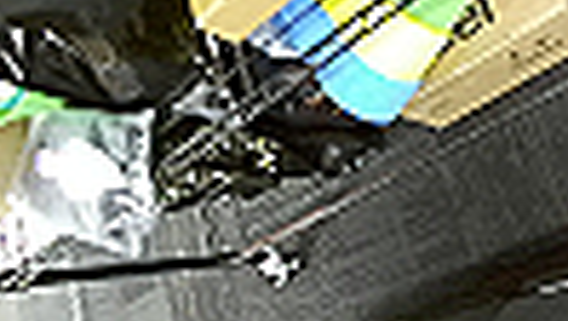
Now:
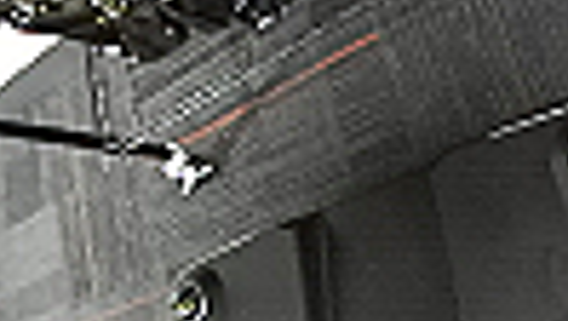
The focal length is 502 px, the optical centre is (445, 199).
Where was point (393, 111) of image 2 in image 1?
[451, 218]
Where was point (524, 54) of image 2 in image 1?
[562, 174]
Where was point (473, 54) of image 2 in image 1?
[515, 171]
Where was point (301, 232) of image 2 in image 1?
out of view
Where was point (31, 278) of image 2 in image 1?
out of view
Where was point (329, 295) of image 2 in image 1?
out of view
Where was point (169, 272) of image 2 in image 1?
out of view
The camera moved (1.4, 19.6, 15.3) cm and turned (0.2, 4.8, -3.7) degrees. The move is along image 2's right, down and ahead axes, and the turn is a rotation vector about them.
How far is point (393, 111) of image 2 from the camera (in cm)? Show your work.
Same point in image 1: (451, 218)
Lens distortion: small
With the camera's turn undone = (451, 218) rotated by (-0.2, -4.8, 3.7) degrees = (408, 219)
Parallax in y = 219 - 111 = 108 px
Pixels from centre = 219 - 199 = 20 px
Depth = (focal length * move down - pixels from centre * move ahead) / parallax = (502 * 19.6 - 20 * 15.3) / 108 = (9839.2 - 306) / 108 = 9533.2 / 108 = 88.3 cm
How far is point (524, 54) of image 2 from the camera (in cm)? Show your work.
Same point in image 1: (562, 174)
Lens distortion: small
With the camera's turn undone = (562, 174) rotated by (-0.2, -4.8, 3.7) degrees = (520, 182)
Parallax in y = 182 - 54 = 128 px
Pixels from centre = 182 - 199 = -17 px
Depth = (focal length * move down - pixels from centre * move ahead) / parallax = (502 * 19.6 - (-17) * 15.3) / 128 = (9839.2 - (-260.1)) / 128 = 10099.3 / 128 = 78.9 cm
